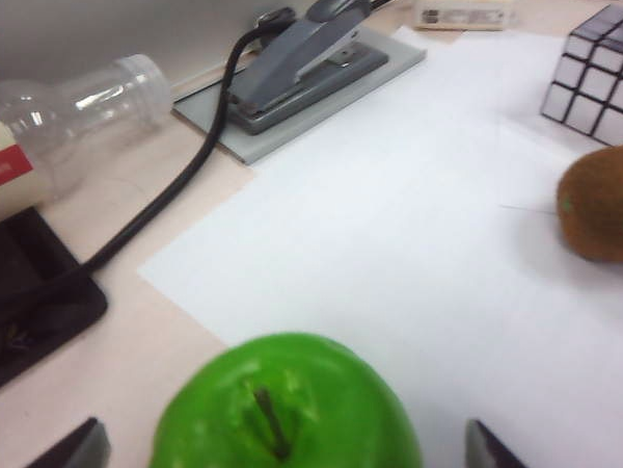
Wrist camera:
[request] From the camera, how far is the surface at 539,289, in cm? Round it. Spell it out.
[reply] Twenty-three centimetres.
[request] Depth to the surface at 242,60, please. (Unit: cm) Round it. Spell it out.
[reply] Thirty-eight centimetres.
[request] Can you measure the surface at 84,106 to the surface at 199,268, in cm? Round it. Spell it out.
[reply] Twelve centimetres.
[request] From the camera's point of view, how much farther is the surface at 97,62 than the surface at 199,268, in cm? Round it. Spell it out.
[reply] Seven centimetres.
[request] Work out how far the surface at 519,132 is from the camera's viewpoint. (Unit: cm) Round it. Spell it out.
[reply] Thirty-one centimetres.
[request] Assess if the surface at 84,106 is at a larger distance from the camera than the surface at 569,338. Reply YES or NO.
[reply] YES.
